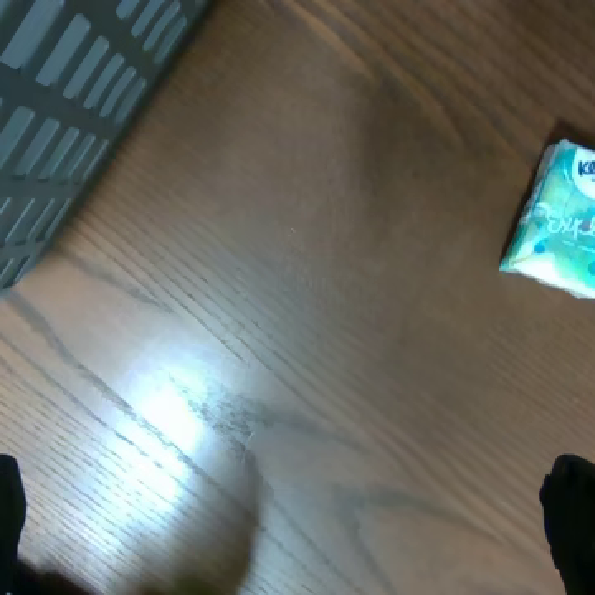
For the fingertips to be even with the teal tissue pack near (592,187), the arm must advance 20.7 centimeters.
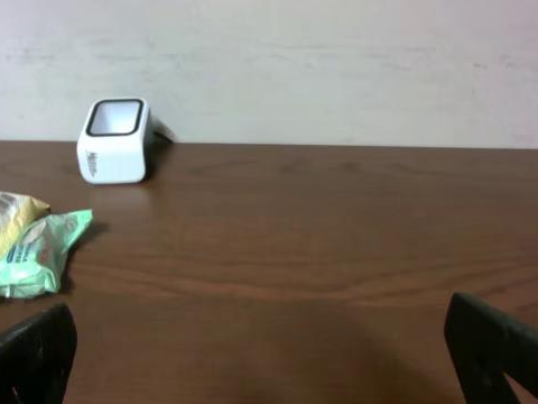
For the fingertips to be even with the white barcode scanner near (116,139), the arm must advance 38.8 centimeters.
